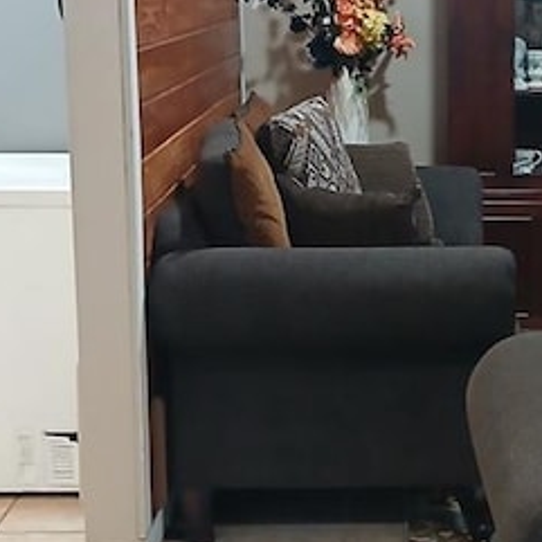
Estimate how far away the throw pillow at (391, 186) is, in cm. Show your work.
Opposite edges: (376, 143), (410, 244)
Actual span: about 33.4 cm
Apparent span = sqrt((410 - 376)^2 + (244 - 143)^2) = 107 px
Focal length: about 1480 px
Depth = focal length * actual span / apparent span = 1480 * 33.4 / 107 = 462.0 cm
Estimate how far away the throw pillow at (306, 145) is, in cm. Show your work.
Opposite edges: (306, 99), (345, 194)
Actual span: about 28.4 cm
Apparent span = sqrt((345 - 306)^2 + (194 - 99)^2) = 103 px
Depth = focal length * actual span / apparent span = 1480 * 28.4 / 103 = 408.1 cm
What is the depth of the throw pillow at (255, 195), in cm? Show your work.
Opposite edges: (241, 125), (273, 249)
Actual span: about 30.8 cm
Apparent span = sqrt((273 - 241)^2 + (249 - 125)^2) = 128 px
Depth = focal length * actual span / apparent span = 1480 * 30.8 / 128 = 356.1 cm
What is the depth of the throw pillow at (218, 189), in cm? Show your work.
Opposite edges: (220, 122), (226, 246)
Actual span: about 30.7 cm
Apparent span = sqrt((226 - 220)^2 + (246 - 122)^2) = 124 px
Depth = focal length * actual span / apparent span = 1480 * 30.7 / 124 = 366.4 cm
